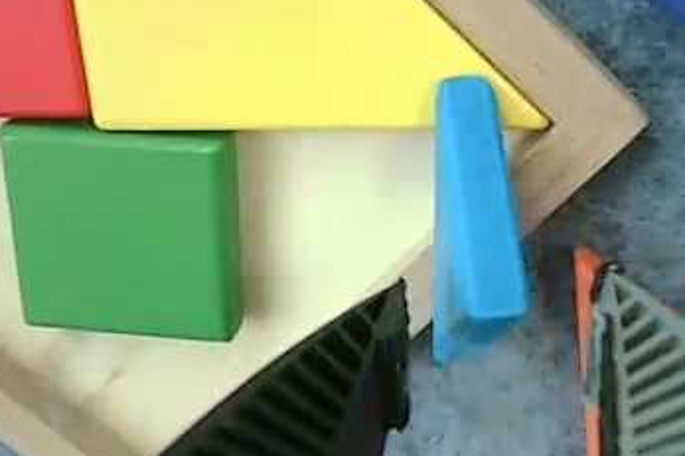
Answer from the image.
- Distance from the square wooden tray seen at (597, 121) to the green square seen at (127, 226)?
- 3 inches
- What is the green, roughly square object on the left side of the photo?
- A green block
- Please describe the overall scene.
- A wooden tray holding red, yellow and green pieces rests on a mottled blue-grey surface. A blue piece stands tilted near the corner of the tray, between two ribbed gripper fingers. One finger is black, and the other is grey with an orange edge.
- teleop here, will the green square seen at (127, 226) fit between the pads at 2 inches open? Reply YES or NO.
- YES
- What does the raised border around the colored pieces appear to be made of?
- The border appears to be made of light-colored wood.
